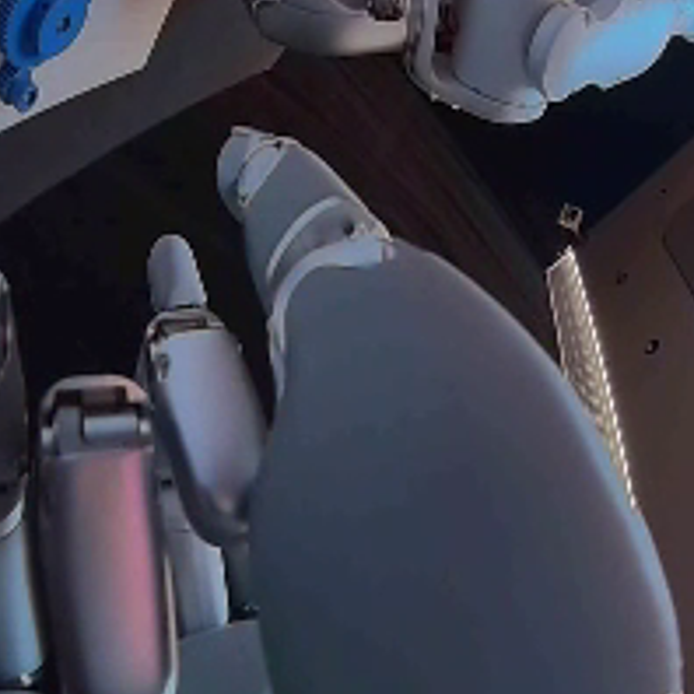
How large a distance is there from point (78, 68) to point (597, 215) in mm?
3332

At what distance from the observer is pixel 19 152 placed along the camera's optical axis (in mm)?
291

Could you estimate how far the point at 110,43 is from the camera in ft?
0.968

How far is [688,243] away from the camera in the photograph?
210.8cm

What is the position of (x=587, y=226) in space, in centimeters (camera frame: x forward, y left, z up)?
(302.2, -166.7, 65.8)

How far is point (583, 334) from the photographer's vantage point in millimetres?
2505

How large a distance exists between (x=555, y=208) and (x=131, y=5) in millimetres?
3164

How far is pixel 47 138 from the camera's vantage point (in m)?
0.316

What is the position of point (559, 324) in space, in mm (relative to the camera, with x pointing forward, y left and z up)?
(2787, -1315, 109)

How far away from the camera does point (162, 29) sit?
1.180 ft

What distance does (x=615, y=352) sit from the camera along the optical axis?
2210 millimetres

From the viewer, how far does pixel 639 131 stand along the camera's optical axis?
2594 mm

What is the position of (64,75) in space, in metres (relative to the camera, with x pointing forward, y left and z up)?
(0.270, 0.193, 0.152)

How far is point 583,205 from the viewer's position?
116.42 inches
